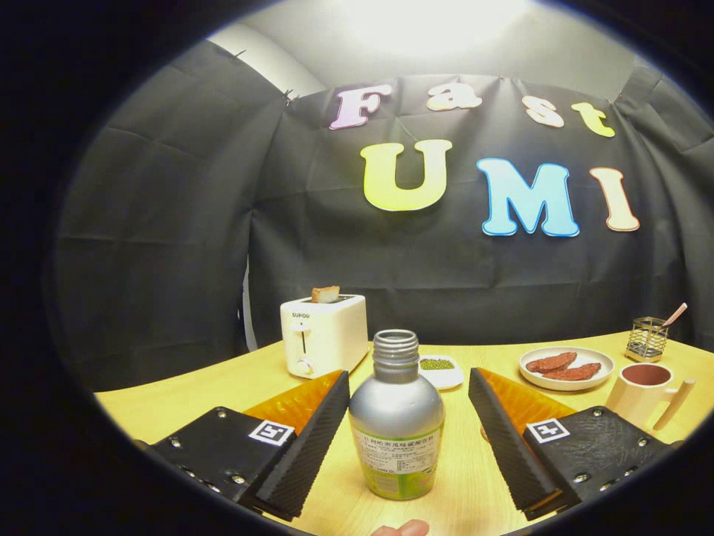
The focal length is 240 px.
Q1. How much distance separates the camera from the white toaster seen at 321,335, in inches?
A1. 16.1

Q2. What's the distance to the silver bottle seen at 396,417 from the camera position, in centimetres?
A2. 10.7

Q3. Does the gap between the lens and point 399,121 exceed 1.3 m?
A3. No

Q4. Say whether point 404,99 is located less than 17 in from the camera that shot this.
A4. No

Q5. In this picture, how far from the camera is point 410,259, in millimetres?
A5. 703

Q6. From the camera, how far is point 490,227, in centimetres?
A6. 61.4

